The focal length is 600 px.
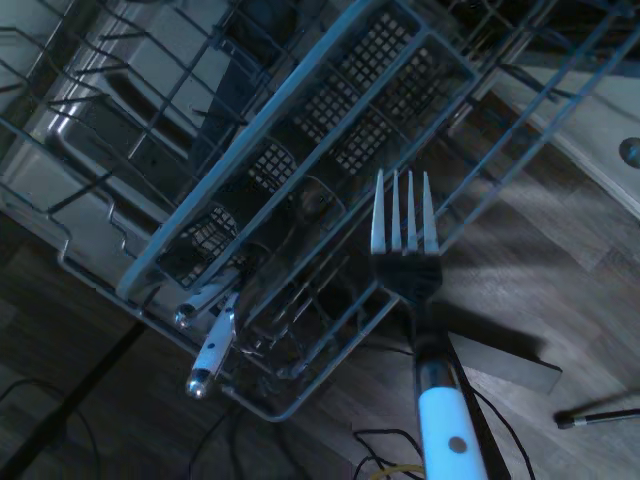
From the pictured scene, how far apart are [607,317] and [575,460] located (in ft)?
1.25

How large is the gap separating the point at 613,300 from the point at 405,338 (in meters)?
0.45

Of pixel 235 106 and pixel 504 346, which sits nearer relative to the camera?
pixel 235 106

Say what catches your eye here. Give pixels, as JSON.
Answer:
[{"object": "fork", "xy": [405, 263]}]

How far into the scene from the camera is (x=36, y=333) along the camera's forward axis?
133.9cm

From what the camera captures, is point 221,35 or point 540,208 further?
point 540,208

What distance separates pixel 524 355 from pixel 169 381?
2.647ft

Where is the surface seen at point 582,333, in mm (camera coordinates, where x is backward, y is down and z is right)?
(-1334, 199, 561)

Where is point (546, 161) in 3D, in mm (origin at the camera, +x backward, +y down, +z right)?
(-1207, -164, 436)

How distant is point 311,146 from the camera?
0.44 meters

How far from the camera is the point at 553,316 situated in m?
1.32

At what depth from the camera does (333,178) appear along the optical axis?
42.3 centimetres

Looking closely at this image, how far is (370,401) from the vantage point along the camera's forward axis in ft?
4.60

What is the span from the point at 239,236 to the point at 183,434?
1167 millimetres

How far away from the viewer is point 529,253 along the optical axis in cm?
127.6

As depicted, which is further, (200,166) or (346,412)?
(346,412)

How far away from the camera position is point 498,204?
1.24 m

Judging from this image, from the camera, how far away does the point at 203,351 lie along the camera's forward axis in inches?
14.53
